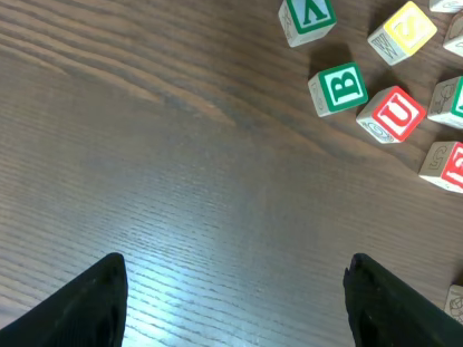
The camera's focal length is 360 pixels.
Relative to my fingers, the red-faced cube at (455, 167) is on my right.
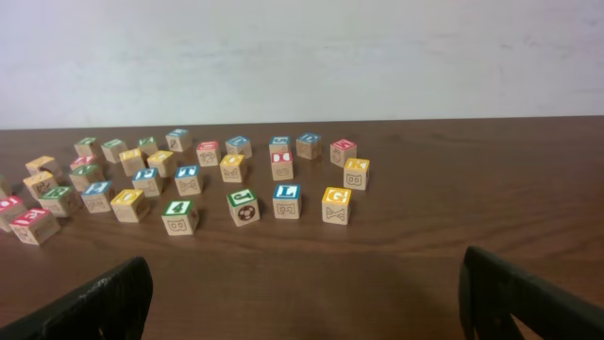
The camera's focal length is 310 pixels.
Relative to my fingers, the red-faced cube at (34, 226) is on my left.
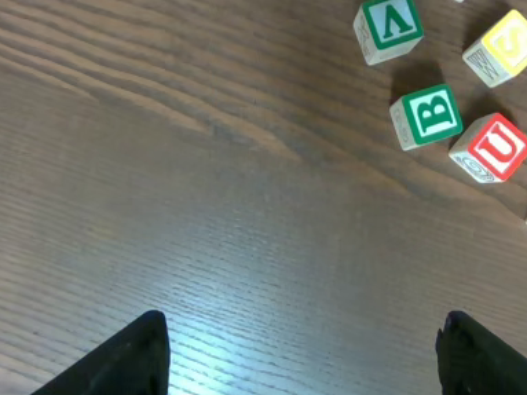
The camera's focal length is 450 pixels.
Relative to my fingers, the red-faced cube at (491, 150) is on my right.
